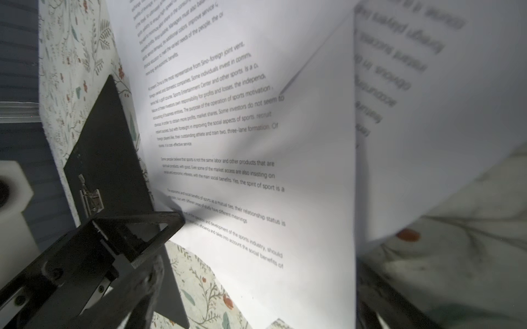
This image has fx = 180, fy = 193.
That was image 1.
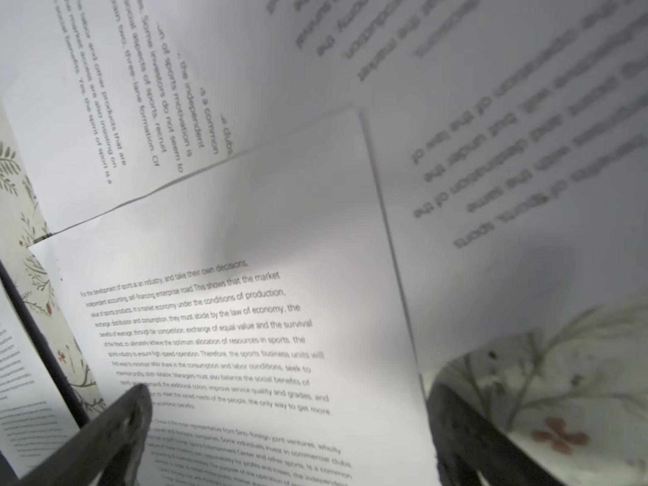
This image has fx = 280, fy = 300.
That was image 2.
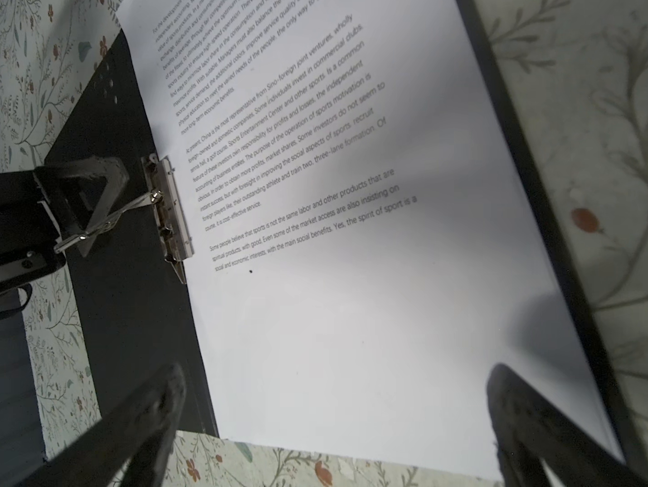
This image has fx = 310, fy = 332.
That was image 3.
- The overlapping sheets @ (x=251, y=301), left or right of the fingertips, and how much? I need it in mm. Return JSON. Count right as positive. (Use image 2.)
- {"right_mm": -15}
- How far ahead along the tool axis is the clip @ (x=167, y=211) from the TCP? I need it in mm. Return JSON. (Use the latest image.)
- {"estimate_mm": 141}
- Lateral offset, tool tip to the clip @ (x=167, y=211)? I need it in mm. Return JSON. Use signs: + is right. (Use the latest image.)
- {"right_mm": -124}
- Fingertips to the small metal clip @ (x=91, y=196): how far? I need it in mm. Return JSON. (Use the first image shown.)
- {"estimate_mm": 420}
